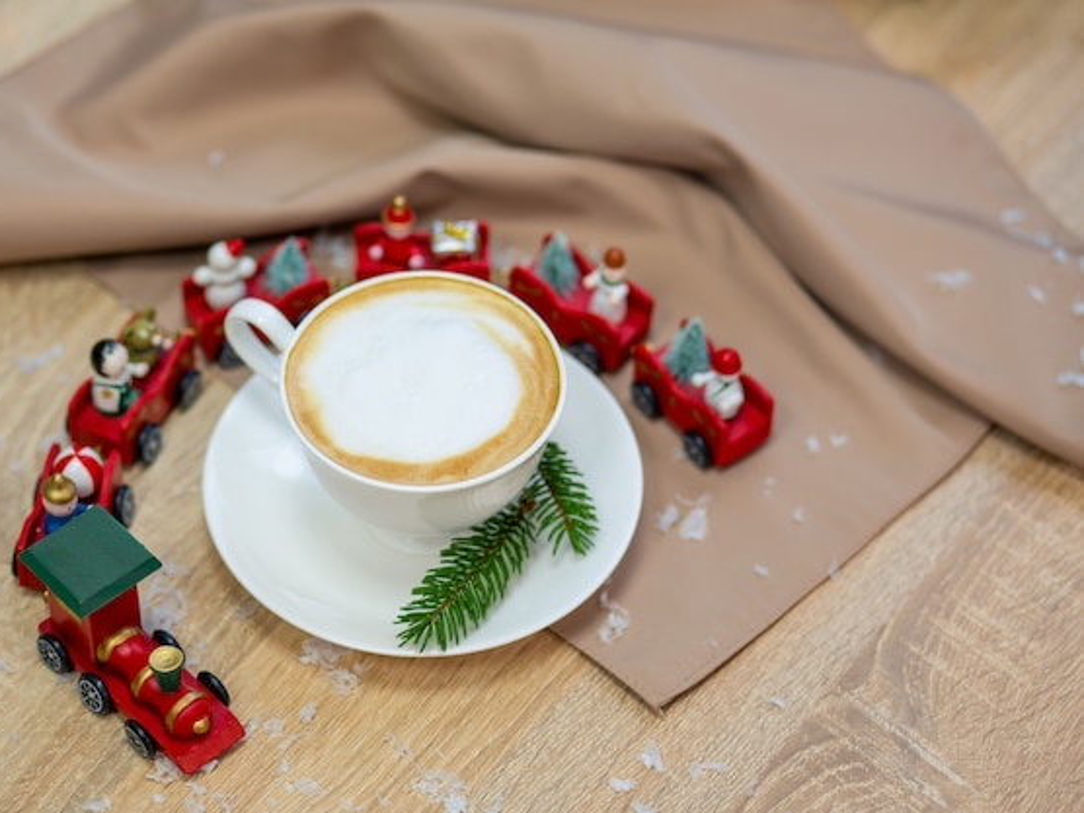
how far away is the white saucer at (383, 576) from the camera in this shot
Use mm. 785 millimetres
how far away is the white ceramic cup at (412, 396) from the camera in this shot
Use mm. 767 millimetres
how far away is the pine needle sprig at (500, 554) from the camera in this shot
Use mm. 778 millimetres
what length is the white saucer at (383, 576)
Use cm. 14.8 centimetres
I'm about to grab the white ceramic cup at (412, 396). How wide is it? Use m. 0.089 metres
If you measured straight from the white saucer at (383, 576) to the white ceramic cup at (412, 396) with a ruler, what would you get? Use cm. 6.5 centimetres
